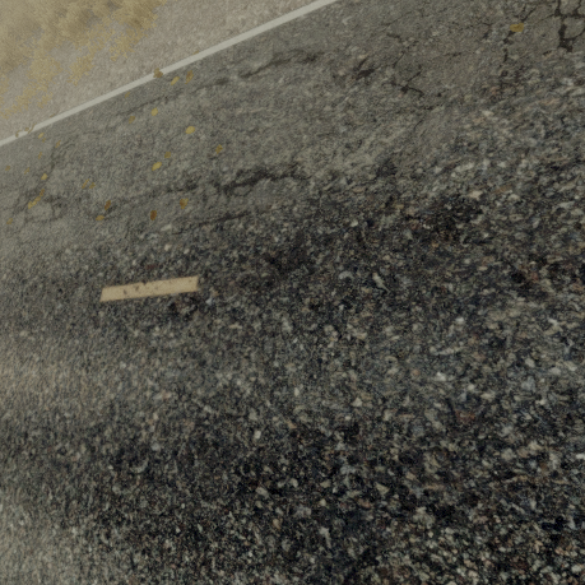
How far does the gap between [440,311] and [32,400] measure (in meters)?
4.99

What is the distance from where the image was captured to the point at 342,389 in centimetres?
350

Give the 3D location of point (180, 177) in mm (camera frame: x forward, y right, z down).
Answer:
(5078, -1449, -1475)

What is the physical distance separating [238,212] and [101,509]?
3.46 meters

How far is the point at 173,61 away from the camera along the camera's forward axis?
6223mm

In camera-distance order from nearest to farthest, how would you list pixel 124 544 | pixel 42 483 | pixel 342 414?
1. pixel 342 414
2. pixel 124 544
3. pixel 42 483

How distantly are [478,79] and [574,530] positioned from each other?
357cm

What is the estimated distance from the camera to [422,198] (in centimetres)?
366

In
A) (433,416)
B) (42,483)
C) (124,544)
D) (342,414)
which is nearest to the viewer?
(433,416)

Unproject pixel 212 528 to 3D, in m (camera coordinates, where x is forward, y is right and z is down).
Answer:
(3.68, -0.73, 2.09)

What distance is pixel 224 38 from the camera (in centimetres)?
584

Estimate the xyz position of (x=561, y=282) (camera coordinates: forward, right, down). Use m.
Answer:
(3.06, 1.91, -0.08)

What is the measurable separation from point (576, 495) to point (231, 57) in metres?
5.87

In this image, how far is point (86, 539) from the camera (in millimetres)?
4217

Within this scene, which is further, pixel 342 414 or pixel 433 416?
pixel 342 414

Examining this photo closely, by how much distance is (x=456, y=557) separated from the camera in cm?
291

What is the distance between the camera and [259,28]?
5.41 metres

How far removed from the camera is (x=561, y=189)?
3219mm

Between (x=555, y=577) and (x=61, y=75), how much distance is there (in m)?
10.2

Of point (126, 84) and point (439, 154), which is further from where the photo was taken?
point (126, 84)

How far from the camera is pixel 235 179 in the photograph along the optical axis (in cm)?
467

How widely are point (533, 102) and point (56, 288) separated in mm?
5872

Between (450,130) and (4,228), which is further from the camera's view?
(4,228)
